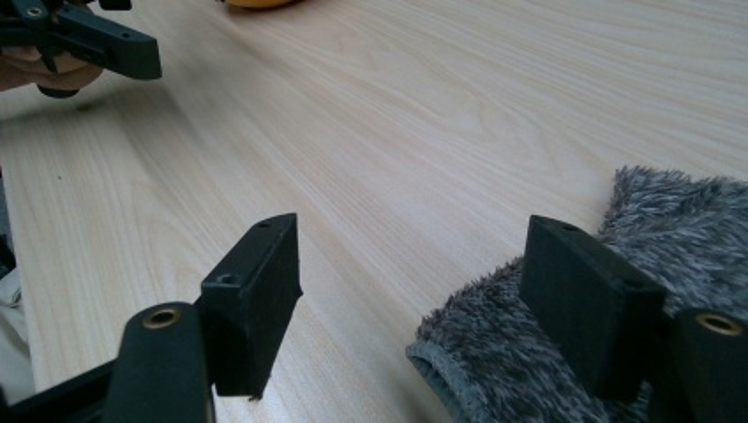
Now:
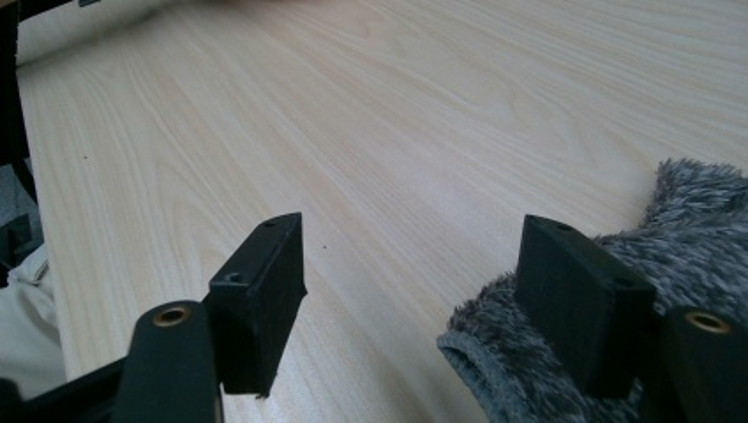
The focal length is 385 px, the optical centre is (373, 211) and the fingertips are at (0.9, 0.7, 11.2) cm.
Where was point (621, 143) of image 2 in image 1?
[583, 152]
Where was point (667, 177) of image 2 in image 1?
[623, 184]
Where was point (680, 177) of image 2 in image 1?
[633, 184]
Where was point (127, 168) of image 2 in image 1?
[102, 187]
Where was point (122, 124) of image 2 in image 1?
[98, 144]
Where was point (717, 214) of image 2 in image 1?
[665, 218]
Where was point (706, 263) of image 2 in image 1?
[655, 266]
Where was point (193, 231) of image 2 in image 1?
[168, 250]
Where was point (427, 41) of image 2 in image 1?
[399, 55]
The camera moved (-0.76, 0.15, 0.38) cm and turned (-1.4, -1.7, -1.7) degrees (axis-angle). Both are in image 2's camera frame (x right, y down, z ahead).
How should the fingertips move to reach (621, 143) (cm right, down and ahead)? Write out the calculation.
Same point in image 1: (583, 152)
Lens distortion: small, but the parallax is too slight for a reliable depth
Depth ≈ 17.9 cm
Right of the camera ≈ 11.7 cm
Down from the camera ≈ -3.2 cm
Offset = (right, down, depth) − fingertips = (11.7, -3.2, 17.9) − (0.9, 0.7, 11.2) = (10.8, -3.9, 6.7) cm
Would the fingertips close on that exact spot? no
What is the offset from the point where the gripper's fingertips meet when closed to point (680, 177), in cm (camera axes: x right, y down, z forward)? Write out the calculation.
Same point in image 1: (633, 184)
Lens distortion: small
With the camera's turn undone = (633, 184) rotated by (1.4, 1.7, 1.7) degrees = (651, 182)
Disparity in x = 651 − 680 = -29 px
Pixels from centre = 651 − 373 = 278 px
Depth = (focal length × move right − pixels from centre × move ahead) ÷ disparity = (385 × (-0.76) − 278 × 0.38) ÷ (-29) = (-292.6 − 105.64) ÷ (-29) = -398.24 ÷ (-29) = 13.7 cm
Right of the camera = (x − centre x) × depth ÷ focal length = (680 − 373) × 13.7 ÷ 385 = 10.9 cm
Down from the camera = (y − centre y) × depth ÷ focal length = (177 − 211) × 13.7 ÷ 385 = -1.2 cm
Offset = (right, down, depth) − fingertips = (10.9, -1.2, 13.7) − (0.9, 0.7, 11.2) = (10.0, -1.9, 2.5) cm
Would the fingertips close on that exact spot? no
